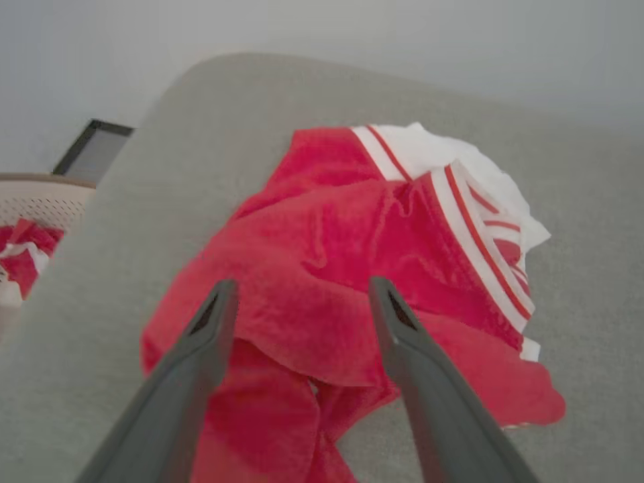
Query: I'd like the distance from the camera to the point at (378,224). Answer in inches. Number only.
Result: 7.7
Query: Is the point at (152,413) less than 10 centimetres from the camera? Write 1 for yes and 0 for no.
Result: 1
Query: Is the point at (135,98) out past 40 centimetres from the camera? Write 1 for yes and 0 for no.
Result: 1
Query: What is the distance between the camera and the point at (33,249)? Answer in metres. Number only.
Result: 0.529
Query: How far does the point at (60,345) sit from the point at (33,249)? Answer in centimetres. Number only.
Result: 46.4
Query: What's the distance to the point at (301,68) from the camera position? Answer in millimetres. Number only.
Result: 364
